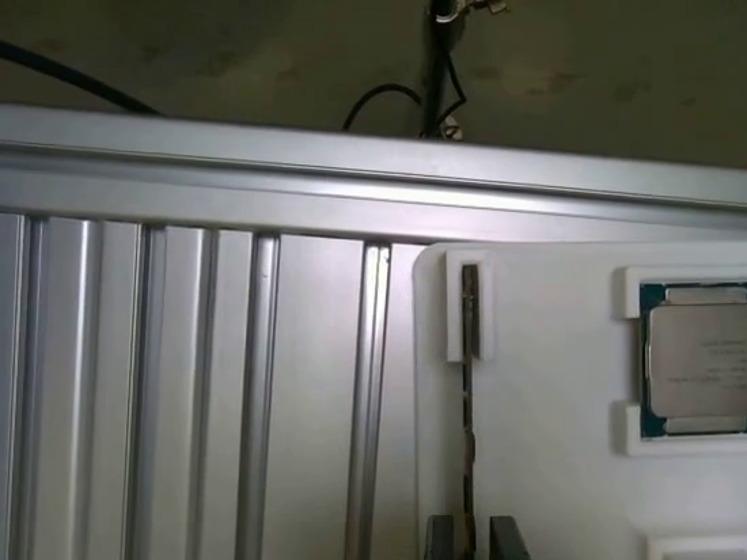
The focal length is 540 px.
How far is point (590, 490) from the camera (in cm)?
19.1
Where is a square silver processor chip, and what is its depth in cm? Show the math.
Location: (708, 352)
Edge pixels: (708, 305), (708, 426)
Apparent span = 426 - 305 = 121 px
Actual span ≈ 4.1 cm
Depth = focal length · actual span / apparent span = 540 · 4.1 / 121 = 18.3 cm
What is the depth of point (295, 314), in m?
0.195
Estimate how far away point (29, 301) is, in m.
0.189
